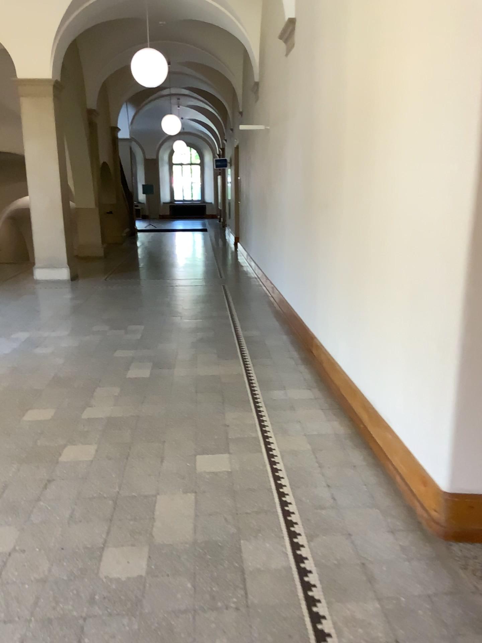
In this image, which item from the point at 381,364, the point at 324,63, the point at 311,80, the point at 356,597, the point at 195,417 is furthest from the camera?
the point at 311,80

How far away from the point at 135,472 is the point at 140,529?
53 cm

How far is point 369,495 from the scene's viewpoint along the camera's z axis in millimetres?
2732

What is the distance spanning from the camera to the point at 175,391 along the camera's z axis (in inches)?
163

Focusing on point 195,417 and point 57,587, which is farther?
point 195,417

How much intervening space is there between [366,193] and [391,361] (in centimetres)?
109

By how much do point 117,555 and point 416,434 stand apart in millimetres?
1506

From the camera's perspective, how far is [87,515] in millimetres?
2574

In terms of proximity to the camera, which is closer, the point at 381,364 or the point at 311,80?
the point at 381,364

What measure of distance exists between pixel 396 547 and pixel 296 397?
178cm

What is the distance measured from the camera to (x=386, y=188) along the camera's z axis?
2992 mm

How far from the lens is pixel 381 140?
3.05 metres

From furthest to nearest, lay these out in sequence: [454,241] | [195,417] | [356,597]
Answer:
1. [195,417]
2. [454,241]
3. [356,597]

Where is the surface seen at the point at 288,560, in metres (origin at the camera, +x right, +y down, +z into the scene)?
(0.21, 1.04, 2.26)

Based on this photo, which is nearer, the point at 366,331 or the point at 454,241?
the point at 454,241

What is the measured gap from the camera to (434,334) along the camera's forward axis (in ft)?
7.92

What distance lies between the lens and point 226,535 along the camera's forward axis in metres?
2.42

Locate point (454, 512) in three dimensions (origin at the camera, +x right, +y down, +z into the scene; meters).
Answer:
(0.94, 0.87, 2.34)

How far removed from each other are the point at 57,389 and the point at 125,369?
640mm

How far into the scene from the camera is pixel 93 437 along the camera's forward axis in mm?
3387

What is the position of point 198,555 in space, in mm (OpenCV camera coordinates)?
(-178, 1031, 2285)

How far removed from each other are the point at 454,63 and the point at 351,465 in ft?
6.83

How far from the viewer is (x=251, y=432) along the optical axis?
11.3ft
